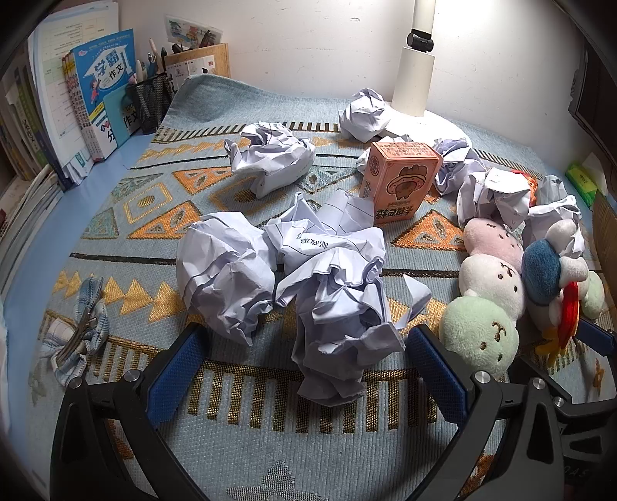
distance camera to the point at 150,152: 23.5 cm
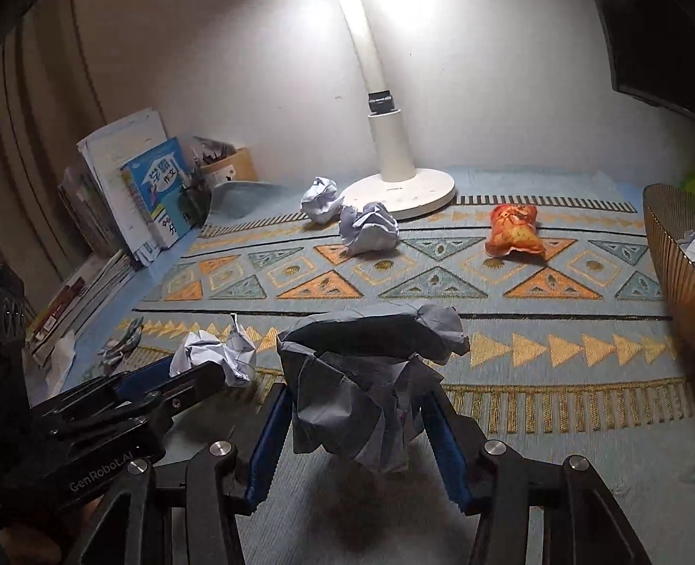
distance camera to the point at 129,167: 42.1 cm
